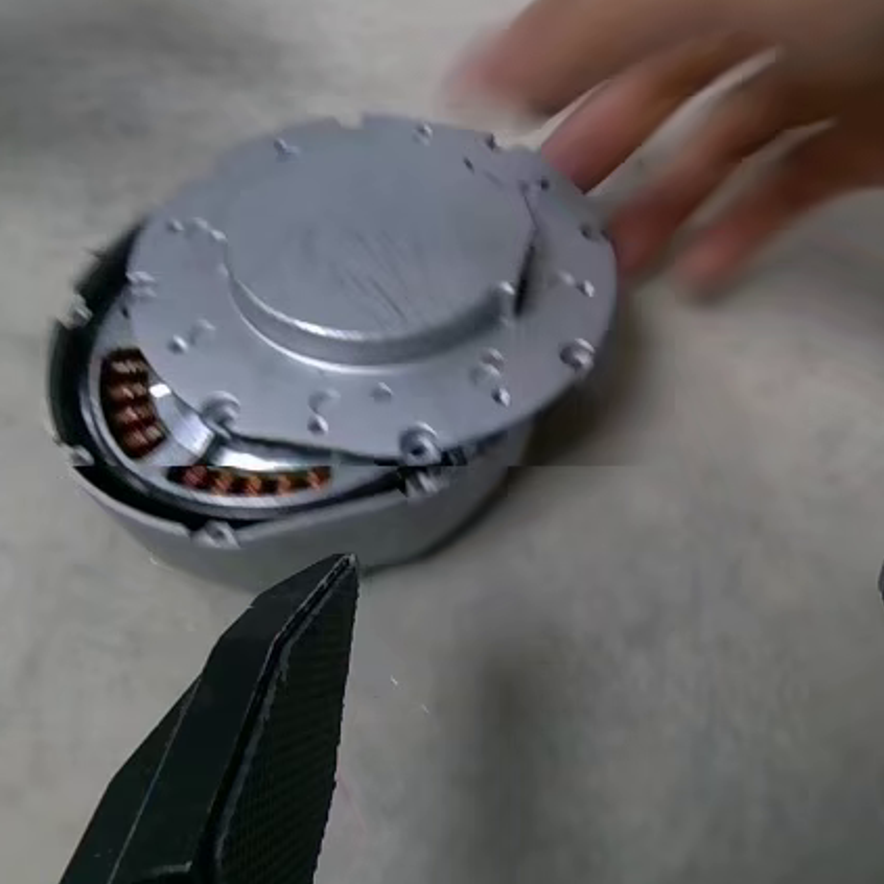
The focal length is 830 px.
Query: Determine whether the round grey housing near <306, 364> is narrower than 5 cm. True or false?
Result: False
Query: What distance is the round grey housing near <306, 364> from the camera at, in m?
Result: Approx. 0.139 m
